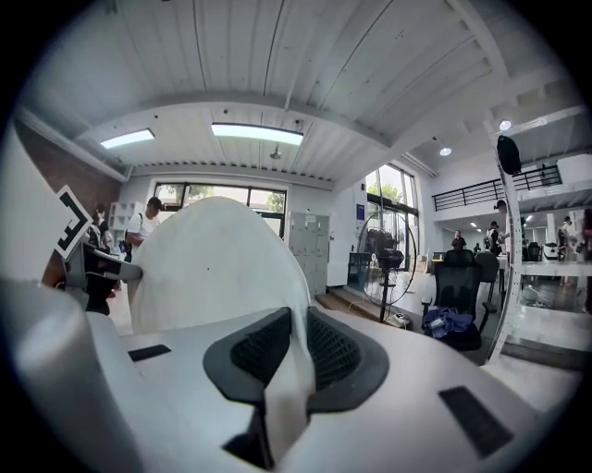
sensor-to-pixel (197, 135) distance: 6 ft.
pixel (375, 141)-pixel (288, 176) closer to camera: Pixel (375, 141).
spatial distance pixel (265, 205) to pixel (197, 135): 7 ft.
pixel (223, 115) z distance from camera: 5 ft.
3D dist pixel (223, 115) to pixel (288, 176): 7 ft.
farther-by pixel (265, 205) vs pixel (348, 140): 5 ft.
pixel (326, 301) distance to camera: 9 ft.
estimated 3D distance, pixel (375, 141) to pixel (326, 301): 10 ft.
